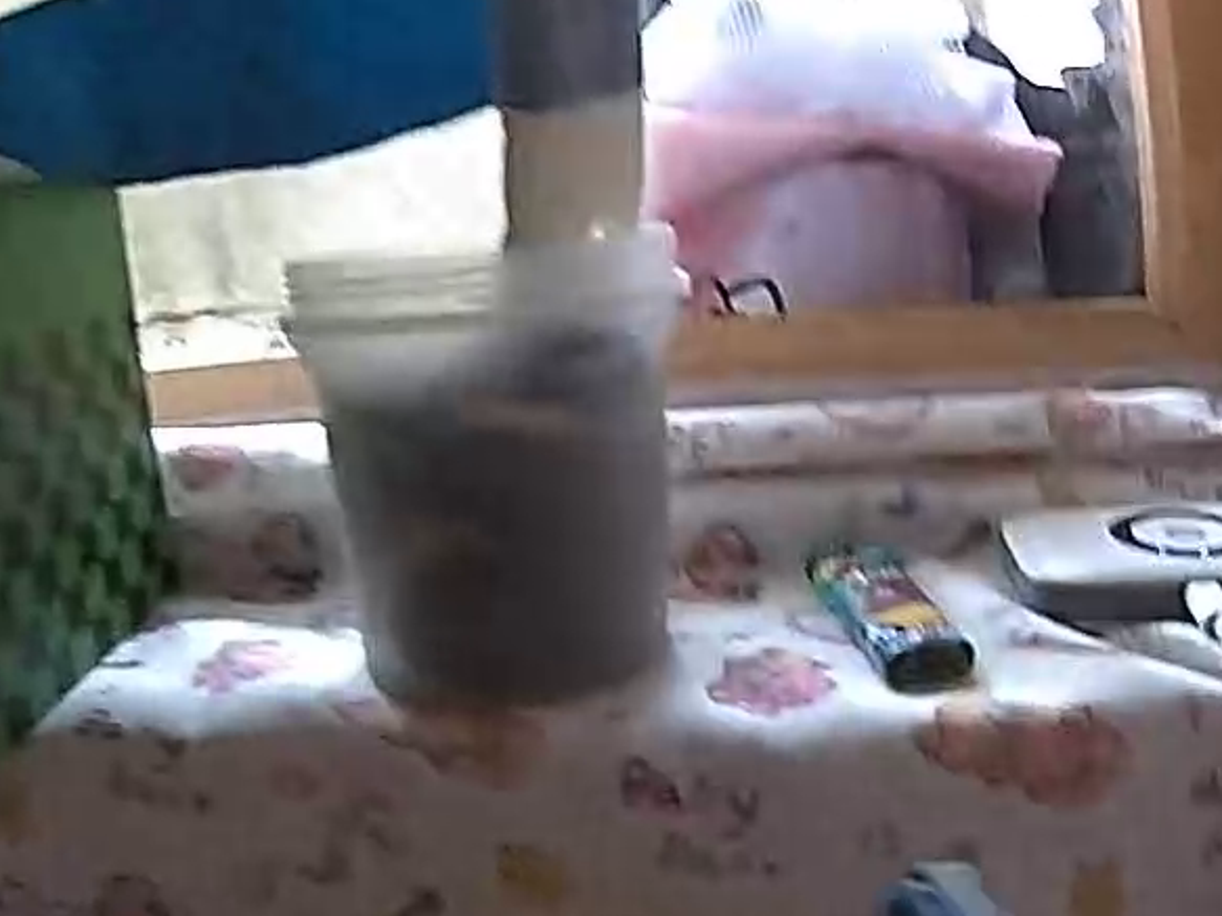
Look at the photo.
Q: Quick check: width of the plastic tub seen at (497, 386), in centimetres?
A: The plastic tub seen at (497, 386) measures 7.6cm across.
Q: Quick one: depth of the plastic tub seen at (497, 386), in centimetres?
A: The distance between the lens and the plastic tub seen at (497, 386) is 27.4cm.
